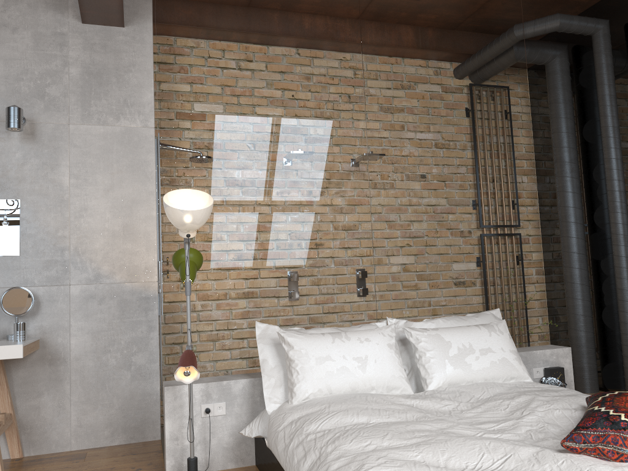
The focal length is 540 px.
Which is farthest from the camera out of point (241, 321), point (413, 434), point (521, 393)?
point (241, 321)

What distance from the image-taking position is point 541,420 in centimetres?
237

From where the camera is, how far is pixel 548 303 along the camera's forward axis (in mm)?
5370

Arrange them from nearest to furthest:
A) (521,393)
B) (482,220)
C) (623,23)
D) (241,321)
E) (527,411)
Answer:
(527,411) < (521,393) < (241,321) < (482,220) < (623,23)

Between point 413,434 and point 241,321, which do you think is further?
point 241,321

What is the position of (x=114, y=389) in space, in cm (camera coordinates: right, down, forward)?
(-137, 106, 374)

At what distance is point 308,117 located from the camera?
146 inches

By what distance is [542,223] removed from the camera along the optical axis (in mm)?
5434

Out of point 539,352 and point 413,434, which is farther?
point 539,352

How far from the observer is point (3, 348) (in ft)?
10.1

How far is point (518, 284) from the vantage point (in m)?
4.07

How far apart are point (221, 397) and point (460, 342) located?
144 centimetres

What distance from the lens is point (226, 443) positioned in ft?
10.2

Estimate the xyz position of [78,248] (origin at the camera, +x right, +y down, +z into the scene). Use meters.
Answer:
(-1.63, 0.09, 3.77)

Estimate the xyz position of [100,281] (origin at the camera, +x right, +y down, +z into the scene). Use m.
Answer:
(-1.48, 0.32, 3.79)

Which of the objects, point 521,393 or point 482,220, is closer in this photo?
point 521,393

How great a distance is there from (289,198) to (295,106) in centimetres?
63

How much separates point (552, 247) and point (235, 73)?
11.6 feet

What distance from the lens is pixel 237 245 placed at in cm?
346

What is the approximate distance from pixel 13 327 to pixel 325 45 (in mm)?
2741

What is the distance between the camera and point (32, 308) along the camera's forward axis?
3642 millimetres

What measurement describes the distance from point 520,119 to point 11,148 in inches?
146

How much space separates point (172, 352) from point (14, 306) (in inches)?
44.5
